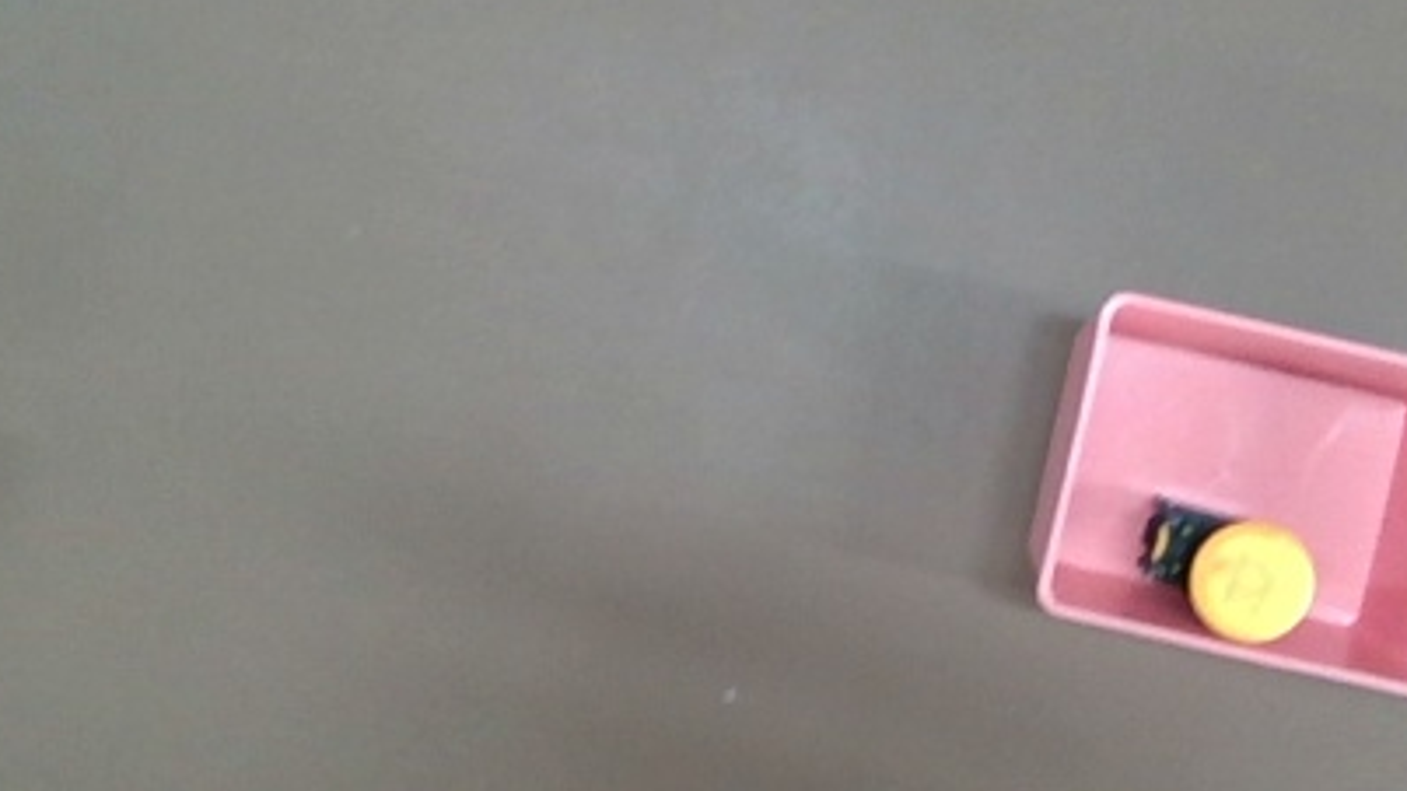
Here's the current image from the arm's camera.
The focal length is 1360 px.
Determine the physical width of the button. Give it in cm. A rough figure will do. 4 centimetres
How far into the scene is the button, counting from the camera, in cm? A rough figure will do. 43 centimetres
